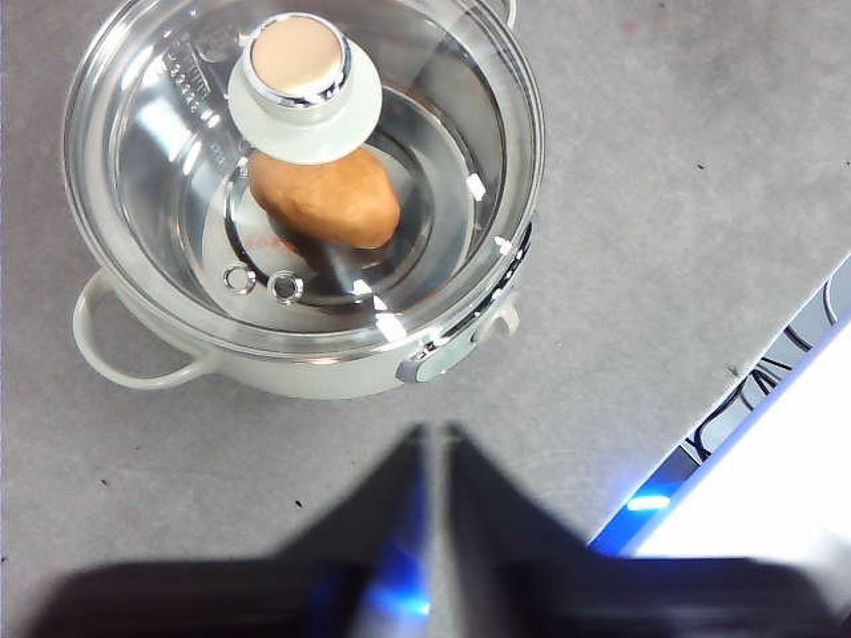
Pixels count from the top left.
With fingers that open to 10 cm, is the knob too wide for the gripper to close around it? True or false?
False.
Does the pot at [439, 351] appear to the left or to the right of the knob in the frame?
Right.
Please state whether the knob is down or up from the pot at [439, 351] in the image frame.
Up.
